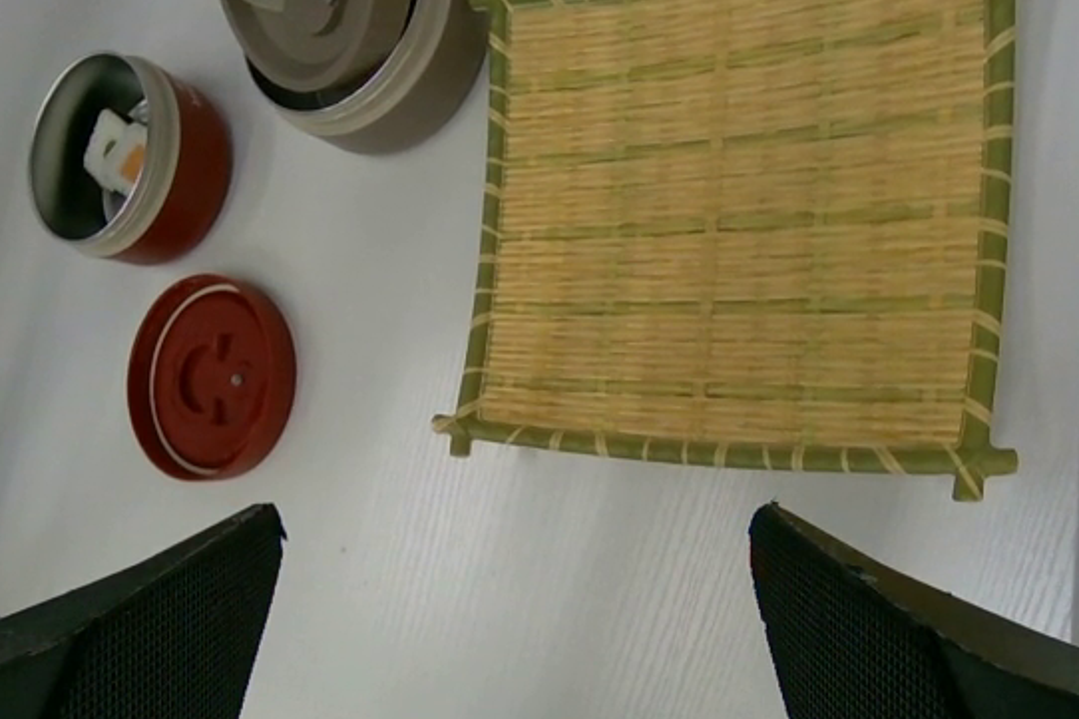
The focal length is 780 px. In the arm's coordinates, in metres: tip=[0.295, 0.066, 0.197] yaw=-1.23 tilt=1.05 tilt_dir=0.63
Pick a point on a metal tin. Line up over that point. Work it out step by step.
Metal tin: pixel (164, 218)
Where the gripper would land: (719, 509)
Gap right in the image ~ -0.295 m
Gap up in the image ~ 0.156 m
Image right, in the arm's axes = (cos(yaw), sin(yaw)) = (cos(-1.23), sin(-1.23)) = (0.334, -0.942)
Image up, in the arm's axes = (-sin(yaw), cos(yaw)) = (0.942, 0.334)
Move = gap right * image right + gap up * image up = -0.295 * (0.334, -0.942) + 0.156 * (0.942, 0.334) = (0.048, 0.330) m
Goal = tip + move = (0.295, 0.066) + (0.048, 0.330) = (0.343, 0.396) m
Length of the move = sqrt(0.048**2 + 0.330**2) = 0.333 m
Lined up before the move (within 0.02 m)? 0.333 >= 0.02, so no
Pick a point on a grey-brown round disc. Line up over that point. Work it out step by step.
Grey-brown round disc: pixel (337, 16)
Where the gripper would land: (719, 509)
Gap right in the image ~ -0.140 m
Gap up in the image ~ 0.207 m
Image right, in the arm's axes = (cos(yaw), sin(yaw)) = (cos(-1.23), sin(-1.23)) = (0.334, -0.942)
Image up, in the arm's axes = (-sin(yaw), cos(yaw)) = (0.942, 0.334)
Move = gap right * image right + gap up * image up = -0.140 * (0.334, -0.942) + 0.207 * (0.942, 0.334) = (0.148, 0.201) m
Goal = tip + move = (0.295, 0.066) + (0.148, 0.201) = (0.443, 0.267) m
Length of the move = sqrt(0.148**2 + 0.201**2) = 0.250 m
Lined up before the move (within 0.02 m)? 0.250 >= 0.02, so no
